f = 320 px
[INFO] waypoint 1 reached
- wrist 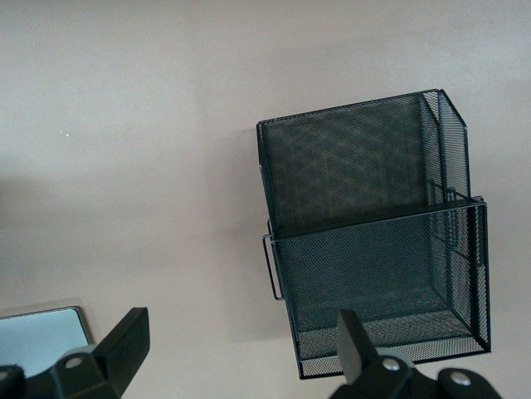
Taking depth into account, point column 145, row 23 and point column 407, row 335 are 586mm apart.
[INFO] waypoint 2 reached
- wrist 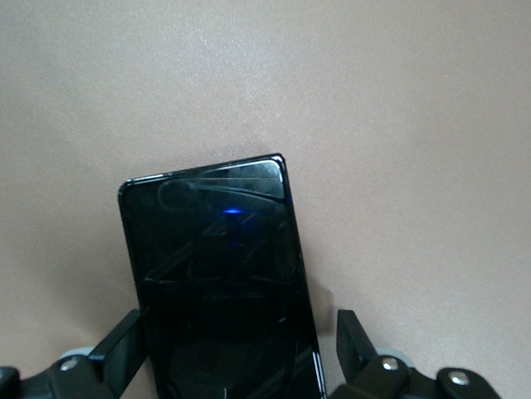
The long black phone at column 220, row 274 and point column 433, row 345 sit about 115mm from each other.
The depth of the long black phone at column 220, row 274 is 129mm.
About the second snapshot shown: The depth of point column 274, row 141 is 147mm.
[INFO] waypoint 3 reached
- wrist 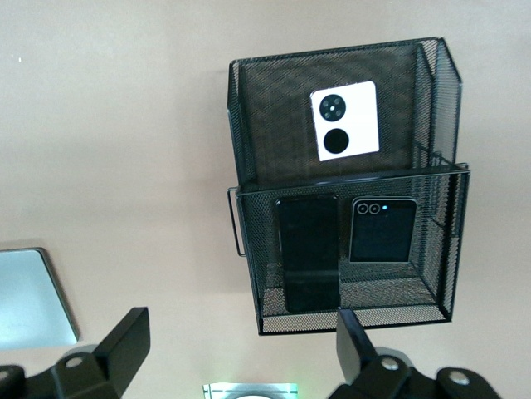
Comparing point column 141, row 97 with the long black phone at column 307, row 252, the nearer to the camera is the long black phone at column 307, row 252.
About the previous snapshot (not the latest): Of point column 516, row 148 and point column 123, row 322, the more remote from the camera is point column 516, row 148.
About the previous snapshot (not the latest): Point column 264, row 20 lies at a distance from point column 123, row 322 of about 144mm.
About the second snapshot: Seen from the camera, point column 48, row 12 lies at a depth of 135mm.
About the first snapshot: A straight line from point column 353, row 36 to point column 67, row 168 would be 489mm long.
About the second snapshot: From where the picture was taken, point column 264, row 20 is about 144mm away.
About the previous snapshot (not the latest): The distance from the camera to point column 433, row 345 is 160mm.
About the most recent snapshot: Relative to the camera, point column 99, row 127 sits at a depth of 476mm.
